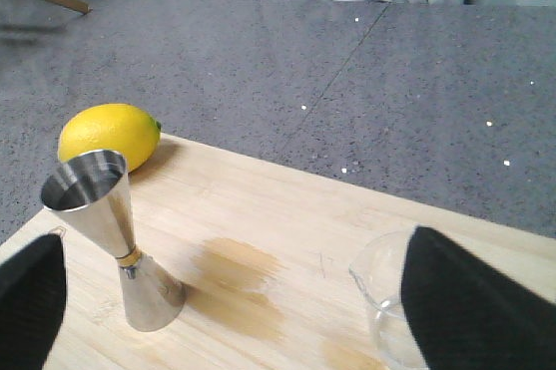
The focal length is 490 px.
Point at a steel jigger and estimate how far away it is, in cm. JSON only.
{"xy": [87, 191], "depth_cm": 28.0}
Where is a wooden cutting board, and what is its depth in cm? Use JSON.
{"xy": [262, 237], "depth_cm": 34.9}
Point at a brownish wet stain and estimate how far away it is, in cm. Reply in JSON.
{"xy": [235, 271], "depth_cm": 33.2}
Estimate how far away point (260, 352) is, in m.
0.283
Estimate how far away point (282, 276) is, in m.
0.319
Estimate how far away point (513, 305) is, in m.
0.081
